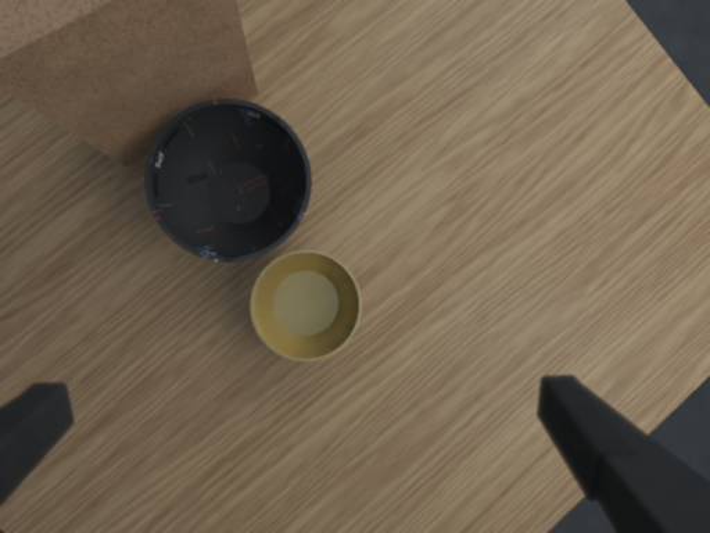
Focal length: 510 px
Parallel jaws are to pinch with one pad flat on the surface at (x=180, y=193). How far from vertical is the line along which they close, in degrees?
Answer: 54
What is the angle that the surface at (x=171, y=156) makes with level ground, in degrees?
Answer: 68
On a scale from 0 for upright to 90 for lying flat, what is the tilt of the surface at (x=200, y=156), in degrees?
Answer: 39
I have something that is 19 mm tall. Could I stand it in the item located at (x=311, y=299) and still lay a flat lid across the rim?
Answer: Yes
